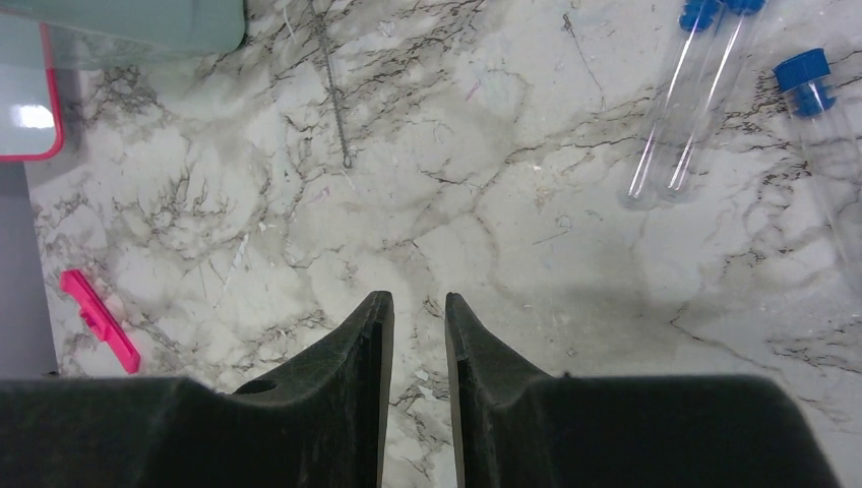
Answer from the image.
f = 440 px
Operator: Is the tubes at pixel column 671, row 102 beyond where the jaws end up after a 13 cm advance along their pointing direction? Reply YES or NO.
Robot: NO.
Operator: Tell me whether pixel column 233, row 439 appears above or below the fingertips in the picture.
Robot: Below.
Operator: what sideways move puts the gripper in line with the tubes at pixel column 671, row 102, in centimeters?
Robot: Right: 9.6 cm.
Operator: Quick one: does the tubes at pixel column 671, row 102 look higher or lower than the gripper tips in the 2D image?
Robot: Higher.
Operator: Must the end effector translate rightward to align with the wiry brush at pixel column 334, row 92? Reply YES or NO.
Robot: NO.
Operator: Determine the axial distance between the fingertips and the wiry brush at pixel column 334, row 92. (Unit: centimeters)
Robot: 15.6 cm.
